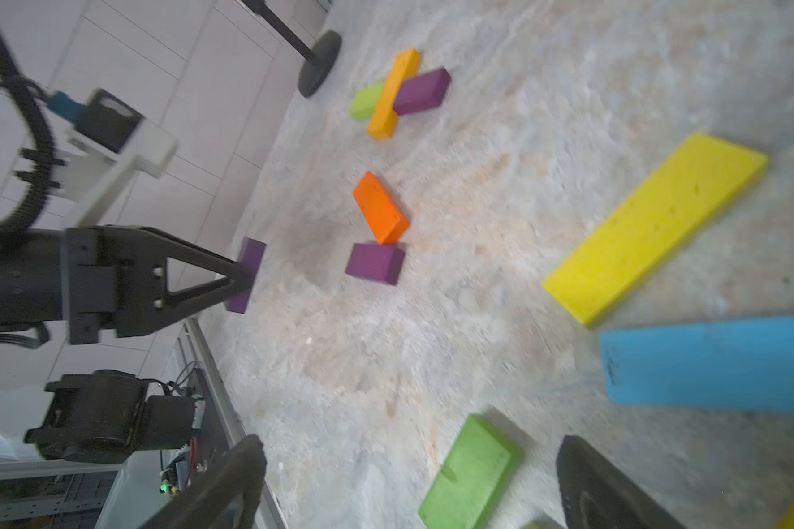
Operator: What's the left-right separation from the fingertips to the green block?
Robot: Right by 30 millimetres.
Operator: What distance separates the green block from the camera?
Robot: 158 millimetres.
